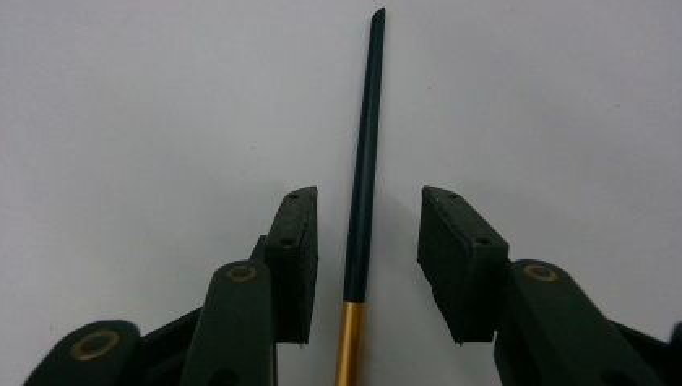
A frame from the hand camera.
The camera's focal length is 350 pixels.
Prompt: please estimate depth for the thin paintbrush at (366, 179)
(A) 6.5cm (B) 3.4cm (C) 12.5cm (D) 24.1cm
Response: (C)

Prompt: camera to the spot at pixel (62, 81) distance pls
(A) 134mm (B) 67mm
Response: (A)

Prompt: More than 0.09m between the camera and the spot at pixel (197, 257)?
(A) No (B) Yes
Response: (B)

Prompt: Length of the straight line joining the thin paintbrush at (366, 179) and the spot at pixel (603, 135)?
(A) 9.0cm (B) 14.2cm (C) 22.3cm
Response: (A)

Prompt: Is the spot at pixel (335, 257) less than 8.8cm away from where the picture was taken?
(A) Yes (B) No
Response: (B)

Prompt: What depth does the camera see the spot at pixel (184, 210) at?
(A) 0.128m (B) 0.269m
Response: (A)

